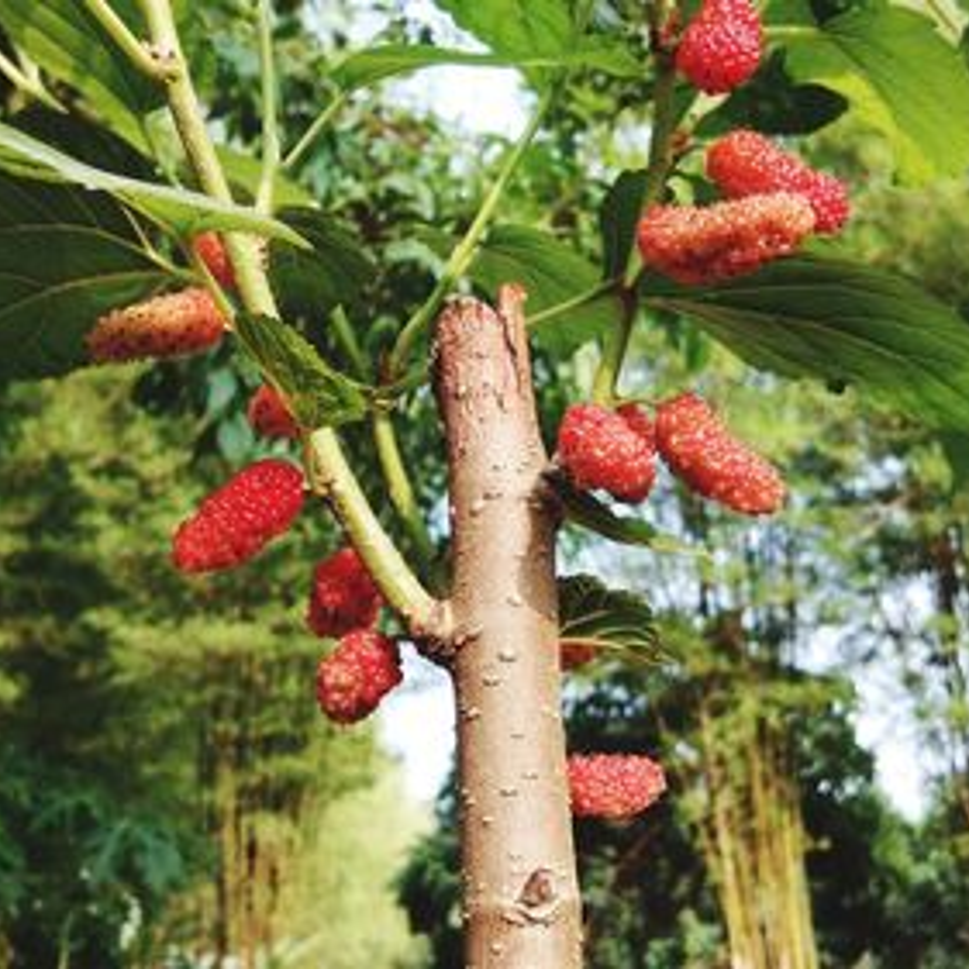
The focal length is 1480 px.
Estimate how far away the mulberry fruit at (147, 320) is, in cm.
37.5
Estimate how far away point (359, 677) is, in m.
0.33
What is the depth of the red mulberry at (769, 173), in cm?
37.4
